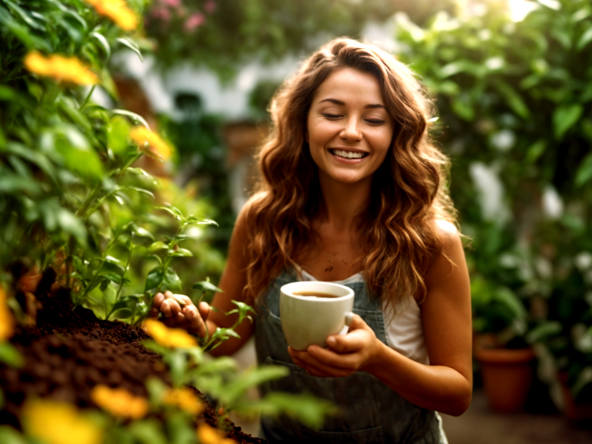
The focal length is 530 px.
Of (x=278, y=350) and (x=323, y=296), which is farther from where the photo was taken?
(x=278, y=350)

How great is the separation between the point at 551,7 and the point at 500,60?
0.32 metres

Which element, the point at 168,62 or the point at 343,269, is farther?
the point at 168,62

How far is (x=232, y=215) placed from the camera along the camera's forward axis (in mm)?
4760

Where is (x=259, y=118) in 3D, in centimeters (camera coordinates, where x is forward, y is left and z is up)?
(469, 32, 91)

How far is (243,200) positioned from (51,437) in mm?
4934

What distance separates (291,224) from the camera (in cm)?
137

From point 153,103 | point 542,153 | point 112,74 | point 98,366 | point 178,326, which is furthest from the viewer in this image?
point 153,103

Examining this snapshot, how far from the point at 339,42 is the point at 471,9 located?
8.26ft

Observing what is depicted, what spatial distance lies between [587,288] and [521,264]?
822 mm

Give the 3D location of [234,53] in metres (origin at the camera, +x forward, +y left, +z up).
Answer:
(4.25, 0.49, 1.35)

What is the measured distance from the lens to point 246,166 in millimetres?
5059

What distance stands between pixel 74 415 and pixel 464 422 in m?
2.61

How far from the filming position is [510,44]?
2439 millimetres

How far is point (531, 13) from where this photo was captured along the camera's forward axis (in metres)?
2.33

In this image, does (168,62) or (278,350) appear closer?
(278,350)

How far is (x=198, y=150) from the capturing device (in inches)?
188

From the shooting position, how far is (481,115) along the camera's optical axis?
271 cm

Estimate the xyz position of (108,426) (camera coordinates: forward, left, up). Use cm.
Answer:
(49, 17, -19)

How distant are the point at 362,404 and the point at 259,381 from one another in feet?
2.40

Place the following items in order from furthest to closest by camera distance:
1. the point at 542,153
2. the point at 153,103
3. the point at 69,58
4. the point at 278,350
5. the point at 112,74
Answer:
1. the point at 153,103
2. the point at 112,74
3. the point at 542,153
4. the point at 278,350
5. the point at 69,58

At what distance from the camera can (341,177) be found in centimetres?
121

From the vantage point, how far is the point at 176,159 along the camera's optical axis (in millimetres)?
2865
